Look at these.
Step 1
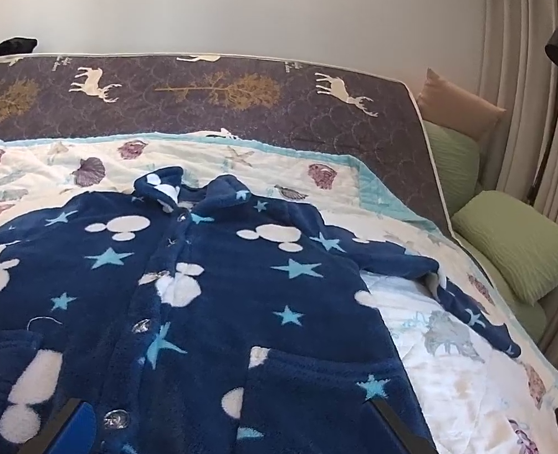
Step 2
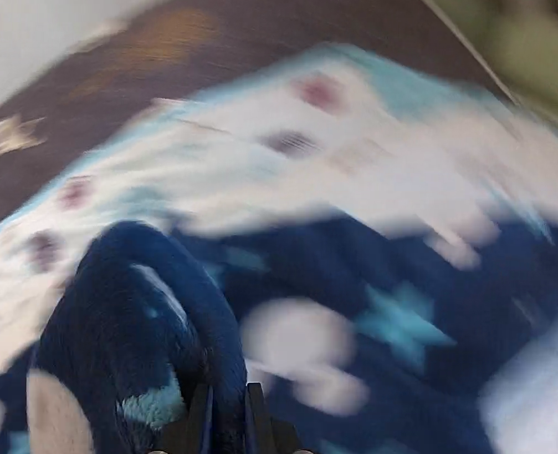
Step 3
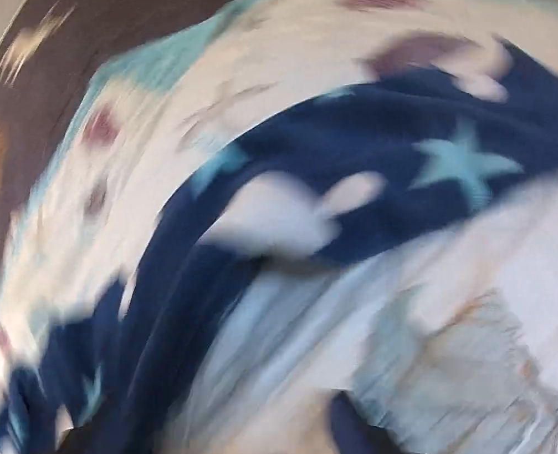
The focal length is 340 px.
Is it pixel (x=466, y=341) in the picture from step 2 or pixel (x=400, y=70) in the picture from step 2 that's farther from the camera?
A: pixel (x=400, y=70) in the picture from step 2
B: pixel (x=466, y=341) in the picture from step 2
A
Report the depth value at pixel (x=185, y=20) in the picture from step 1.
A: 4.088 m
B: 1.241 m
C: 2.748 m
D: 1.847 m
B
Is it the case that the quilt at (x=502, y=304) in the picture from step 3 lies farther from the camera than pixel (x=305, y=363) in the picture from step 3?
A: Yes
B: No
B
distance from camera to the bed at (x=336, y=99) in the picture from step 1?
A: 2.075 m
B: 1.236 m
B
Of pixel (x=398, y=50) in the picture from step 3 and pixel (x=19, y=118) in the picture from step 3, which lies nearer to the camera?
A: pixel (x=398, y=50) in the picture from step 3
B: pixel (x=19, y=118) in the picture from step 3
A
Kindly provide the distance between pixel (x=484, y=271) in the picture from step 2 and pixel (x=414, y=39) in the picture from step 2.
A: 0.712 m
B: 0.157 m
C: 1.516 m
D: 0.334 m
A
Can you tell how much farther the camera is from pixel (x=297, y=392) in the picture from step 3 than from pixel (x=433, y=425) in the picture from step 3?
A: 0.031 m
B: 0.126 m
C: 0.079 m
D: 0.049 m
A
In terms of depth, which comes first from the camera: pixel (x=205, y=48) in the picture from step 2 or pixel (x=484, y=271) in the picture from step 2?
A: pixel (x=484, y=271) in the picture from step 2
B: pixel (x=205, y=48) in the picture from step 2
A
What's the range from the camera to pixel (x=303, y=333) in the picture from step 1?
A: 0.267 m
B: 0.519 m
A
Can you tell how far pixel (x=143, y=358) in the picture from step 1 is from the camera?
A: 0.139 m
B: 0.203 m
B
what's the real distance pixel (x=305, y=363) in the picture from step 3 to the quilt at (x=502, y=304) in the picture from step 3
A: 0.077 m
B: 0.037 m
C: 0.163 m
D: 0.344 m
A
